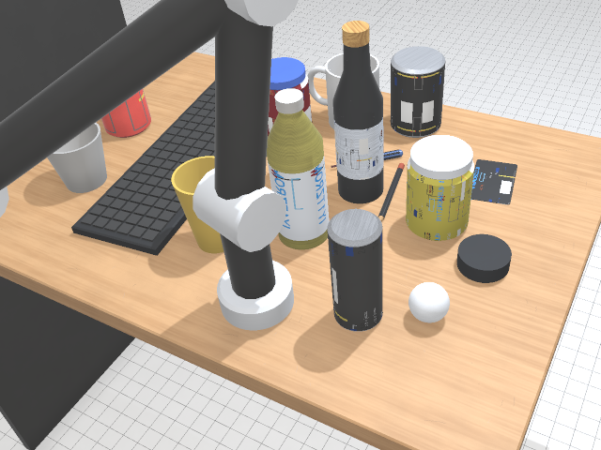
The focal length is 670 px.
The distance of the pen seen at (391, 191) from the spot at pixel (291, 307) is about 226 millimetres.
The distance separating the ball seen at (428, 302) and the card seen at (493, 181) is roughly 264 millimetres.
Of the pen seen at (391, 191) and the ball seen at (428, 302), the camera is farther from the pen.
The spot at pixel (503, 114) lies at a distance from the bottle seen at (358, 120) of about 1519 millimetres.
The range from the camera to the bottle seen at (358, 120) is 779 millimetres.
